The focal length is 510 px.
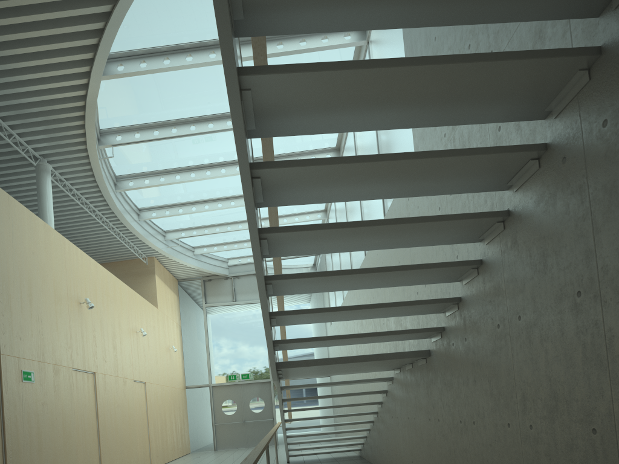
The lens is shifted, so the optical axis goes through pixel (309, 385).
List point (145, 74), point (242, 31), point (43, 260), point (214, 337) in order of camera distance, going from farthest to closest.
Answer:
point (214, 337), point (43, 260), point (145, 74), point (242, 31)

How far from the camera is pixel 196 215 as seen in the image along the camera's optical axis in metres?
12.6

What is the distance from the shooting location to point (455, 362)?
4.31 metres

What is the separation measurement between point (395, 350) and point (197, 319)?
1135 cm

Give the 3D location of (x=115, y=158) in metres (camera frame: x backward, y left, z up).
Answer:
(-9.22, 3.49, 4.08)

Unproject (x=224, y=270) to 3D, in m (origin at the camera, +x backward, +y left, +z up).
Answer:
(-16.70, 2.76, 3.73)

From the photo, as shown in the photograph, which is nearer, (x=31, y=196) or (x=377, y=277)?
(x=377, y=277)

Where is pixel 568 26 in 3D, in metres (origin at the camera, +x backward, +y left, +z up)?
(-2.35, -1.19, 1.64)

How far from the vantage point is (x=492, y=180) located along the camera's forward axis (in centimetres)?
293

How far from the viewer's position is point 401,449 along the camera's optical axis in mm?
6761

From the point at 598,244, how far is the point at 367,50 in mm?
6054

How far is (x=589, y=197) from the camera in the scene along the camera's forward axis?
2.31 m

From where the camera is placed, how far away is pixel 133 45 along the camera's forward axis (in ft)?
21.2

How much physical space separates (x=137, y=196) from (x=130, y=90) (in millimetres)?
3792

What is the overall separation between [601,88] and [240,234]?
43.3 feet

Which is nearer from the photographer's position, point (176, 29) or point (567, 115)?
point (567, 115)

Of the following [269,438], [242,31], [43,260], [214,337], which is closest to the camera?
[242,31]

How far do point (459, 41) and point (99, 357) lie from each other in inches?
296

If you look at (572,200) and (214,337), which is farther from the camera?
(214,337)

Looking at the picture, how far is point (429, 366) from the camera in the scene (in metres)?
5.09

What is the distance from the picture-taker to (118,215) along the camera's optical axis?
1046 cm

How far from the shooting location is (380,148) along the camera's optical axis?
662 cm

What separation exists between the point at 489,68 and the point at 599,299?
1.10 m
